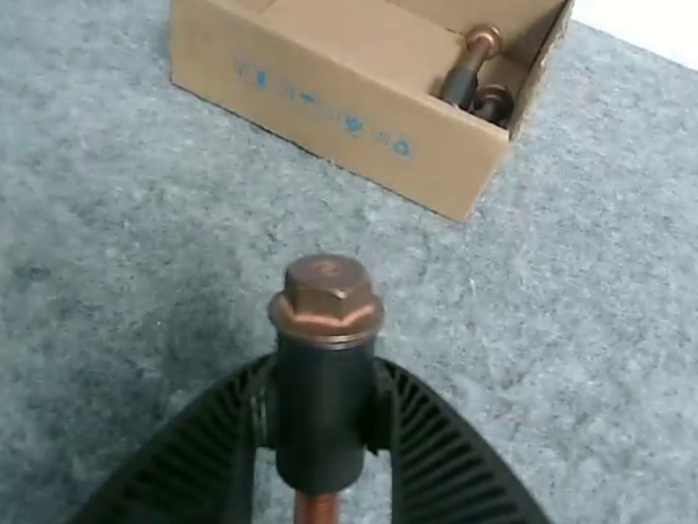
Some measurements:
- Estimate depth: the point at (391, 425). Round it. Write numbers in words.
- Eleven centimetres
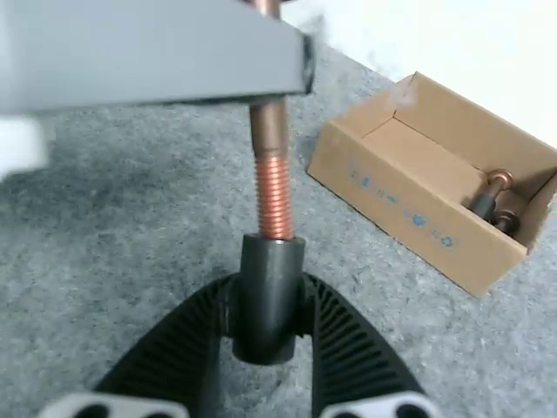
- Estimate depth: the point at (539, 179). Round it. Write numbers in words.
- Thirty-four centimetres
